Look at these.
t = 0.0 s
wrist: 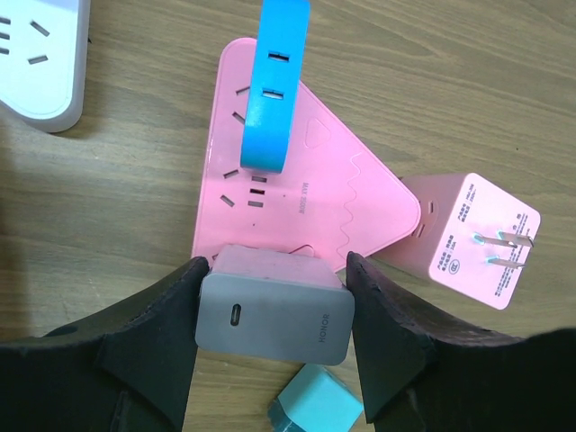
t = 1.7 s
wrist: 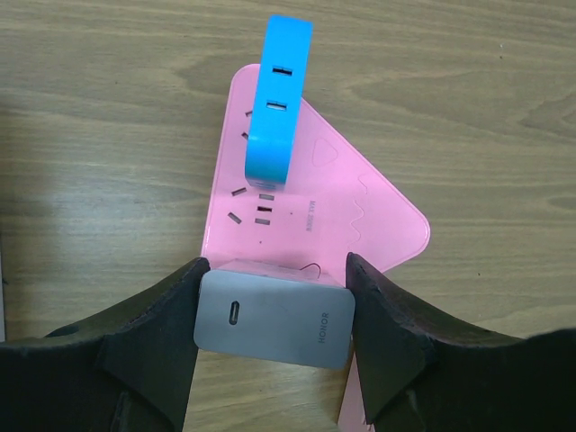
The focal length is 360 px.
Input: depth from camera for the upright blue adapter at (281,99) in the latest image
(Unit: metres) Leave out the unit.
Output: 0.125
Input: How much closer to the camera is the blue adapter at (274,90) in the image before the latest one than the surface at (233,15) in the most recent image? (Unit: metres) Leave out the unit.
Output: 0.090
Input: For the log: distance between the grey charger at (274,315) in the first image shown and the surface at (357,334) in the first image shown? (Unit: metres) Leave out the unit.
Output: 0.032
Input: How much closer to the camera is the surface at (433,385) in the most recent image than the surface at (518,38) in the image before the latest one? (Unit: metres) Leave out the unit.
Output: 0.194
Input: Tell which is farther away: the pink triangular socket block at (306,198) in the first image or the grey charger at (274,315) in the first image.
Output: pink triangular socket block
